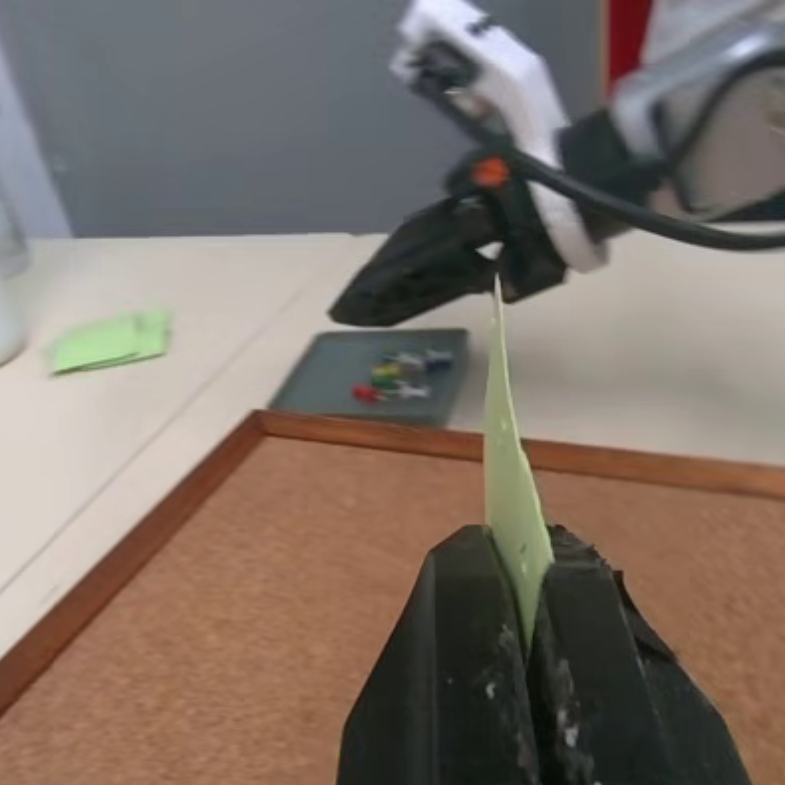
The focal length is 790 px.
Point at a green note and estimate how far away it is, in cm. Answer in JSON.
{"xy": [138, 336], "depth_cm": 51.1}
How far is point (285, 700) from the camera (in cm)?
23.4
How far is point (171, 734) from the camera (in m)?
0.229
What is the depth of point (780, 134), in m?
0.254
